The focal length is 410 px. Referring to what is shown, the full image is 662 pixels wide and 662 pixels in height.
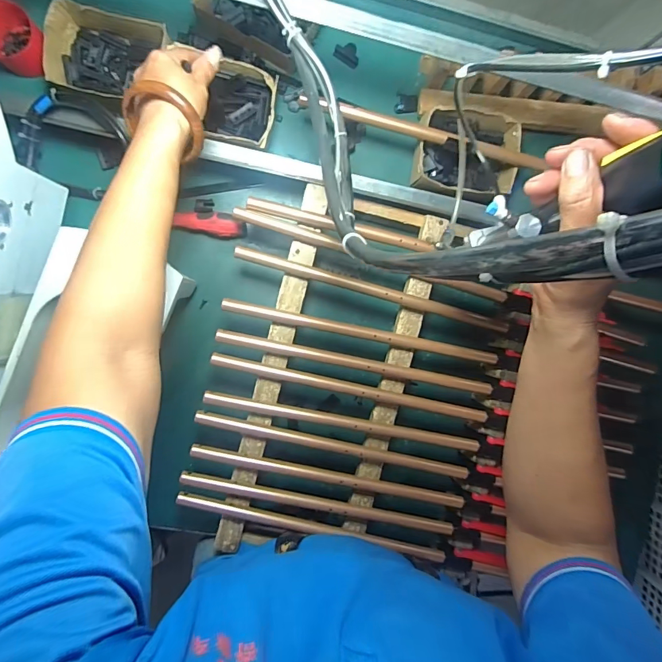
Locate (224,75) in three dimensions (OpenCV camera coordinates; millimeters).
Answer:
(-134, -322, 510)

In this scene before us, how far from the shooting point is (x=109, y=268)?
31.0cm

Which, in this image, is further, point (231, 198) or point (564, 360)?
point (231, 198)

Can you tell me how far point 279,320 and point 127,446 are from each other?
0.297 meters

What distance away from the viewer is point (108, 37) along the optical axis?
51.7 cm

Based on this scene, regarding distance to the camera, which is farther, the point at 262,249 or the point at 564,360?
the point at 262,249

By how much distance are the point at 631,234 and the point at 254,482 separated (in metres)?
0.522

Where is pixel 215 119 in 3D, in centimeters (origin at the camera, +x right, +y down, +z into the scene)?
(-14.8, -27.2, 52.0)

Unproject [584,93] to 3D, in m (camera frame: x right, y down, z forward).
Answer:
(0.292, -0.273, 0.466)

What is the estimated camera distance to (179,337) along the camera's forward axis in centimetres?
56.8

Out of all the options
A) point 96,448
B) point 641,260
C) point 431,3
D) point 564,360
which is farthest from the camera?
point 431,3

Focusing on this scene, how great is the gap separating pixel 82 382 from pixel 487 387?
0.475 metres

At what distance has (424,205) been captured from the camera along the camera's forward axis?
54.0 centimetres

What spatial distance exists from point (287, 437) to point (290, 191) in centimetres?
34.7

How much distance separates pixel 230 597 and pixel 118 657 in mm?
97

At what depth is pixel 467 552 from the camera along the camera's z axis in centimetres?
56.4

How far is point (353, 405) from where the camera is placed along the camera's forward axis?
60.2 centimetres

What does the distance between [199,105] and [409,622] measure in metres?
0.496

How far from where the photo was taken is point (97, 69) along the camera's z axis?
1.702 ft

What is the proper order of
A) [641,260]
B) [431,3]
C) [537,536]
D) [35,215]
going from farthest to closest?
[431,3] > [35,215] > [537,536] > [641,260]

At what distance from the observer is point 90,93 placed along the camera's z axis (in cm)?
49.0

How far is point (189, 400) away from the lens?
22.62 inches

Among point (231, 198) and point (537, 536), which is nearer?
point (537, 536)
